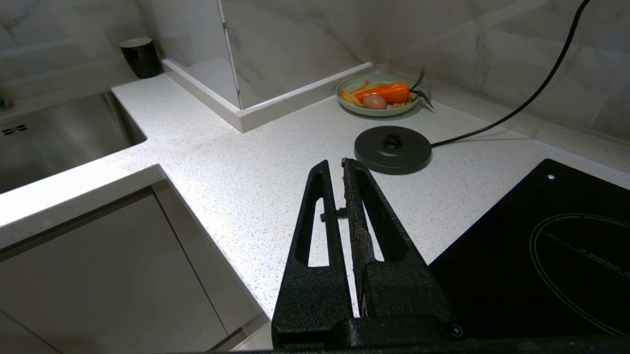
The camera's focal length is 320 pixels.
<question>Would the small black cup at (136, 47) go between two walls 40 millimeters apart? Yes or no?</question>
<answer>no</answer>
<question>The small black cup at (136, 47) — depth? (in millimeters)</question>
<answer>Close to 897 millimeters.</answer>
